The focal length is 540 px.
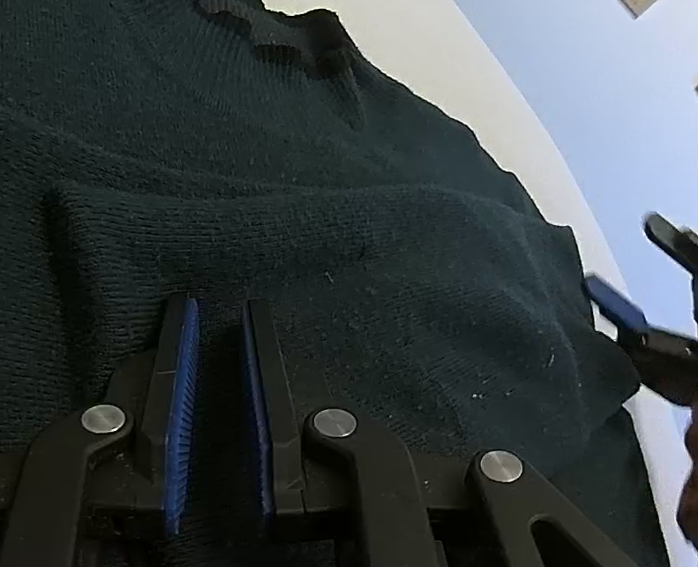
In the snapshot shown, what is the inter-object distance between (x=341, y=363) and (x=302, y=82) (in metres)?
0.116

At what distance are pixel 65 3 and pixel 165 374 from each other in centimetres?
11.2

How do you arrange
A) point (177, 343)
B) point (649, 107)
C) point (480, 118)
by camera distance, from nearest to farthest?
1. point (177, 343)
2. point (480, 118)
3. point (649, 107)

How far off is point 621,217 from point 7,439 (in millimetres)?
1444

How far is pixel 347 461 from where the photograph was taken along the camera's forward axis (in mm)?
74

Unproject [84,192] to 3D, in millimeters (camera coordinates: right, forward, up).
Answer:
(-56, 105, 18)

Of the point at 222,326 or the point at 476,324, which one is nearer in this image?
the point at 222,326

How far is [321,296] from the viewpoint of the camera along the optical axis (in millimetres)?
144

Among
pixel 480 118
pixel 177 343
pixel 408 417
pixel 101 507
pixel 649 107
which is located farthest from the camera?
pixel 649 107

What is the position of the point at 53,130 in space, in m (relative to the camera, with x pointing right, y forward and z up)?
(-0.065, 0.106, 0.033)

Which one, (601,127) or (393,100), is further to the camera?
(601,127)

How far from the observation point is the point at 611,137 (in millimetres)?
1293

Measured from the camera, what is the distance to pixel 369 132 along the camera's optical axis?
8.70 inches

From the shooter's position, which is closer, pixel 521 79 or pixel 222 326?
pixel 222 326

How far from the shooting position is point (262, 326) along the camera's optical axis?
10.4 centimetres

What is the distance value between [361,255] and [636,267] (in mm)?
1332

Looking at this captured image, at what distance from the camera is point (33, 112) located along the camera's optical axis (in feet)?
0.349

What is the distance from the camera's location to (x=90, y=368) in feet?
0.313

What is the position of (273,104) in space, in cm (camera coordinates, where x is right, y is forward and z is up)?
(-2.5, 18.1, 6.1)

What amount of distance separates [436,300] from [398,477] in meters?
0.102

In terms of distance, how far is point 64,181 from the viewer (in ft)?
0.342

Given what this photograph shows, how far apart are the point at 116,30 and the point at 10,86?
4.5cm

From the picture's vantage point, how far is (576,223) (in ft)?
1.740
